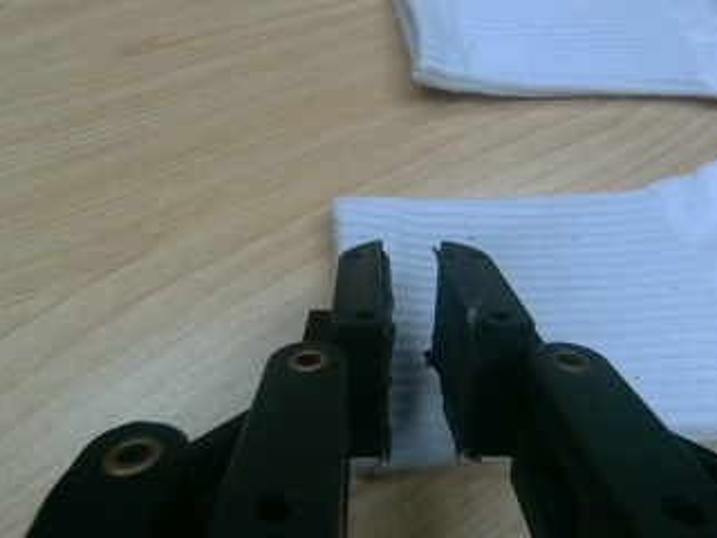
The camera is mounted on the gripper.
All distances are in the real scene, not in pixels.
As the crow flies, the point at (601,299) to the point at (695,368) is 2.6 cm.
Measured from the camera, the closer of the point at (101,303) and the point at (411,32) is the point at (101,303).
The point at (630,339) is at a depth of 12.0 cm.
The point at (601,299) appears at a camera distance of 12.6 cm.
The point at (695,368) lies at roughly 11.6 cm from the camera.
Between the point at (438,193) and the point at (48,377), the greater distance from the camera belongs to the point at (438,193).
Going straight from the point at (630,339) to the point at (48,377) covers 14.6 cm.
